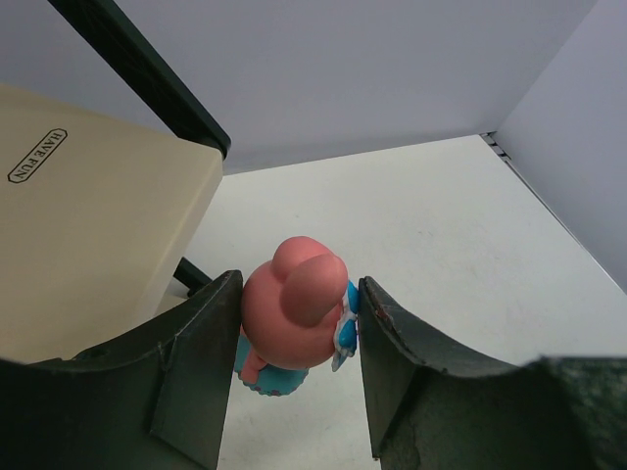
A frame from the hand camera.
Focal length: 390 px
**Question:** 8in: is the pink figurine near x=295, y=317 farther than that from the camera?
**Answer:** No

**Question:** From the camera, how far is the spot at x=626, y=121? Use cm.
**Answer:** 59.3cm

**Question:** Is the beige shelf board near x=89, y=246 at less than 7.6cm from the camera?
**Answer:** No

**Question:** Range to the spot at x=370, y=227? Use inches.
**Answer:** 21.4in

